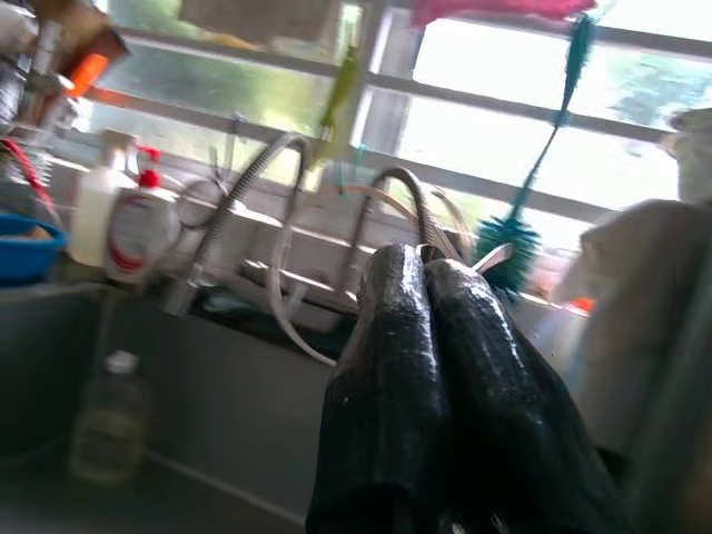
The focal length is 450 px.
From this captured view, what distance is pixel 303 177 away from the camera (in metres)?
0.569

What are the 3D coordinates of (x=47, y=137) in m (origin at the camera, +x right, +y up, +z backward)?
(-0.471, 0.188, -0.672)

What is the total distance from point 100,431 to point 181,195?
32.2 cm

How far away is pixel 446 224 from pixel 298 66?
306 millimetres

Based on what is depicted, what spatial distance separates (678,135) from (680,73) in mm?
193

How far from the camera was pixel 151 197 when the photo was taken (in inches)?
23.75

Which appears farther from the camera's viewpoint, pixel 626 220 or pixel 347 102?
pixel 347 102

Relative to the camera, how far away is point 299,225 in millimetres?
589

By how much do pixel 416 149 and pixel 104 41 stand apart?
492 mm

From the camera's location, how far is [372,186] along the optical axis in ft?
1.764

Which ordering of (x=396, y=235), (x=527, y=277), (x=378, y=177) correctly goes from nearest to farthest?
(x=527, y=277) < (x=378, y=177) < (x=396, y=235)

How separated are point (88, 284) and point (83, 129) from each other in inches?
11.11

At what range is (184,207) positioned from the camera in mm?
629

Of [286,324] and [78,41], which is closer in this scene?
[286,324]

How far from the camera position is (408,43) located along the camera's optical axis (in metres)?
0.613

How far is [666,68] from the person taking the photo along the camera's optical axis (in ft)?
1.806

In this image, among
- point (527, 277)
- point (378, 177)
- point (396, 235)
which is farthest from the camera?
point (396, 235)

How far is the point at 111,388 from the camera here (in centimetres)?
54.1

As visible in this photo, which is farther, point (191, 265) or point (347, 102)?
point (347, 102)

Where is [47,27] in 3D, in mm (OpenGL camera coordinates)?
(-397, 299, -568)

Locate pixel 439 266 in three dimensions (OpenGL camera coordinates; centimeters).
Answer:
(1.6, -0.1, -8.5)

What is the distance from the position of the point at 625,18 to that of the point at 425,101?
0.258 m

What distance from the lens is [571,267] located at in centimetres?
49.7
